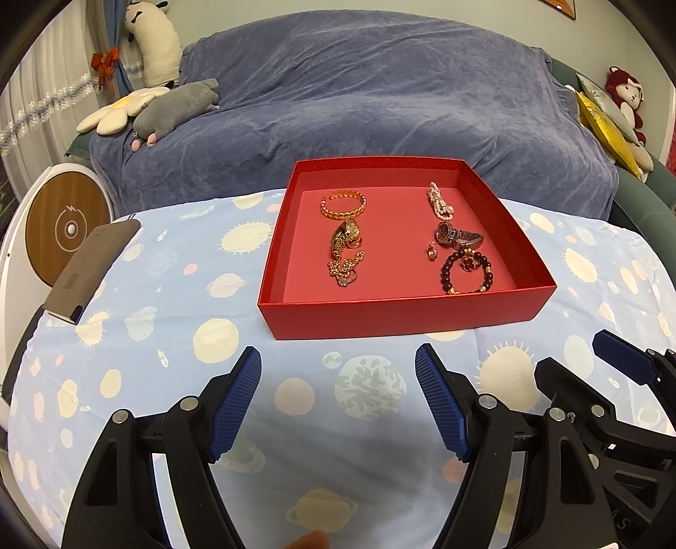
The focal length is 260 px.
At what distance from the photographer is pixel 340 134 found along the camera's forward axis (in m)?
0.660

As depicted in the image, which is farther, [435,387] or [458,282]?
[458,282]

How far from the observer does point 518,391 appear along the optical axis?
16.2 cm

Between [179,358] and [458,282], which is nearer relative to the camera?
[179,358]

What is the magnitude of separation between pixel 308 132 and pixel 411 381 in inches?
28.18

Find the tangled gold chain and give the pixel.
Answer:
(344,270)

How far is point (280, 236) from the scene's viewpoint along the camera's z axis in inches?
9.42

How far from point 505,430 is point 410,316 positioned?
0.130 metres

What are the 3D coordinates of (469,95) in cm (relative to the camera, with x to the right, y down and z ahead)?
(53.7, -78.3, 77.7)

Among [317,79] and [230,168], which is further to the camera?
[317,79]

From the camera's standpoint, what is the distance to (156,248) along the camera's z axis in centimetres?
30.0

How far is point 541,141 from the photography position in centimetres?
60.1

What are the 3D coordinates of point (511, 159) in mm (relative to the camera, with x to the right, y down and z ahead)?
(543, -394, 629)

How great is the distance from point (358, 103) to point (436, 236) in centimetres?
70.3

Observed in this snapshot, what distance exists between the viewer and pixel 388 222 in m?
0.302

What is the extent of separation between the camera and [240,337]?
0.210m

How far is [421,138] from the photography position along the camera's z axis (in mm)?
642

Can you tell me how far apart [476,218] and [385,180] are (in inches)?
5.39

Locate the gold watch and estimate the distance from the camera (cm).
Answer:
(345,237), 27.4 cm

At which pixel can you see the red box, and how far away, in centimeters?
[402, 315], 18.1 centimeters
